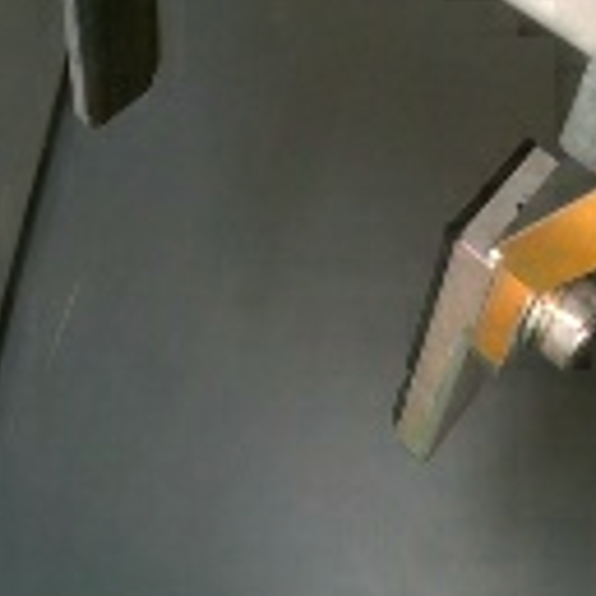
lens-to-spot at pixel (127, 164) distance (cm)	29.2
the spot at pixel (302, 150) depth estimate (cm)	27.1
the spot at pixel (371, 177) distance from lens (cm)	26.1
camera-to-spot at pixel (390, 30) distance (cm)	27.2
